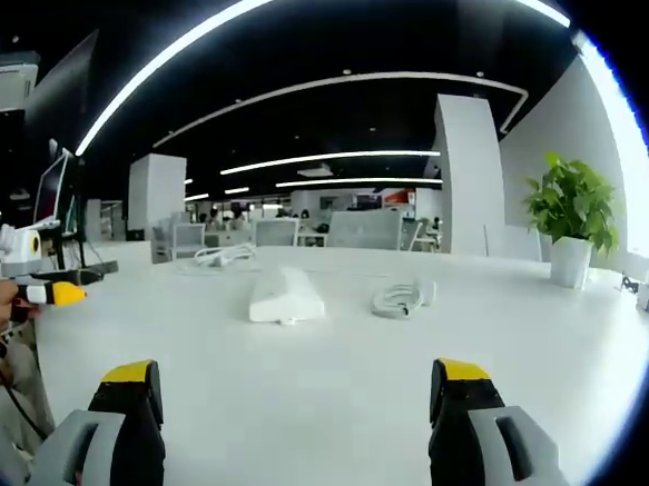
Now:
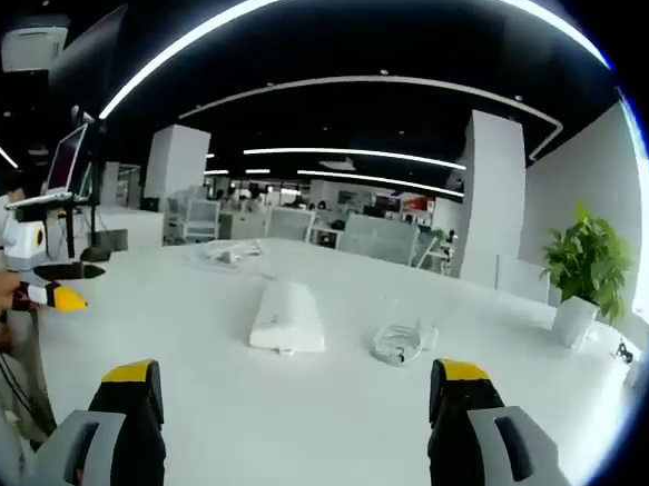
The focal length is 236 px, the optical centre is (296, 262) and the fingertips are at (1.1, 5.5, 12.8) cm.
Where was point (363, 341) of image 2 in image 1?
[363, 305]
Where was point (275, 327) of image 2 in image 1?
[274, 298]
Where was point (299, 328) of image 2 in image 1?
[298, 296]
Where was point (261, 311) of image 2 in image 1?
[257, 291]
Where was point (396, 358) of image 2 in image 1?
[400, 312]
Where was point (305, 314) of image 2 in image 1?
[302, 286]
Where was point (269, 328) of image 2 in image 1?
[268, 300]
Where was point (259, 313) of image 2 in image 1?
[256, 292]
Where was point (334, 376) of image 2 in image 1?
[339, 335]
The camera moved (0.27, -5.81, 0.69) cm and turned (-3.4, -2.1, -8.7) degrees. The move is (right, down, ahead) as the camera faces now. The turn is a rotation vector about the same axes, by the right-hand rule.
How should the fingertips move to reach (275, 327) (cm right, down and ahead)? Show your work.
In image 1: (274, 298)
Lens distortion: small
Without the rotation = (274, 298) rotated by (3.4, 2.1, 8.7) degrees = (279, 281)
Disparity in y = 281 - 327 = -46 px
Pixels from centre = 281 - 262 = 19 px
Depth = (focal length * move down - pixels from centre * move ahead) / disparity = (236 * (-5.81) - 19 * 0.69) / (-46) = (-1371.16 - 13.11) / (-46) = -1384.27 / (-46) = 30.1 cm
Right of the camera ~ -2.7 cm
Down from the camera ~ 8.5 cm
Offset = (right, down, depth) - fingertips = (-2.7, 8.5, 30.1) - (1.1, 5.5, 12.8) = (-3.8, 3.0, 17.3) cm
Between the fingers? no
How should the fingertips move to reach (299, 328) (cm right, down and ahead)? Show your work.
In image 1: (298, 296)
Lens distortion: small
Without the rotation = (298, 296) rotated by (3.4, 2.1, 8.7) degrees = (303, 282)
Disparity in y = 282 - 328 = -46 px
Pixels from centre = 282 - 262 = 20 px
Depth = (focal length * move down - pixels from centre * move ahead) / disparity = (236 * (-5.81) - 20 * 0.69) / (-46) = (-1371.16 - 13.8) / (-46) = -1384.96 / (-46) = 30.1 cm
Right of the camera ~ 0.4 cm
Down from the camera ~ 8.7 cm
Offset = (right, down, depth) - fingertips = (0.4, 8.7, 30.1) - (1.1, 5.5, 12.8) = (-0.7, 3.2, 17.3) cm
Between the fingers? no
